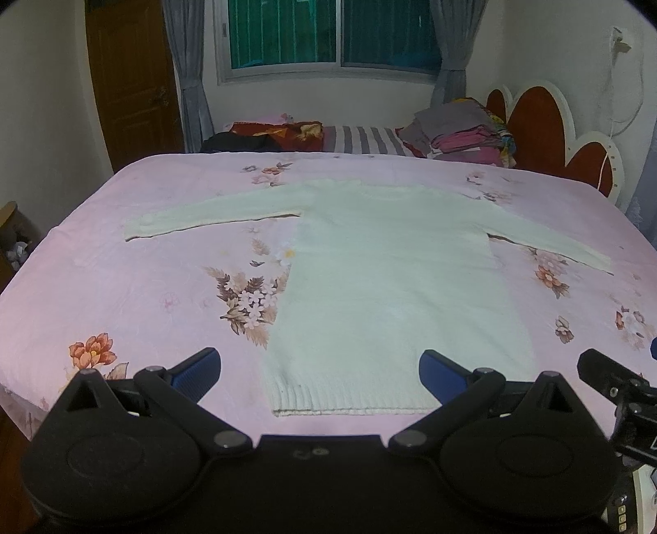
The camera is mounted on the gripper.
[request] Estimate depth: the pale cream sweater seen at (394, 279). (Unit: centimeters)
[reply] 47.0 centimeters
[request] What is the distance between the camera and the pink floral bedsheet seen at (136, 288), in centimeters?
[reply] 44.9 centimeters
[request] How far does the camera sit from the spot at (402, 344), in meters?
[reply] 0.385 meters
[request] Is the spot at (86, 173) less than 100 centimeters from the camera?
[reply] no
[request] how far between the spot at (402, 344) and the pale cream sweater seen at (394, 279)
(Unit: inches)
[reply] 4.7 inches
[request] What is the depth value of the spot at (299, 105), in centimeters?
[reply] 196.4 centimeters
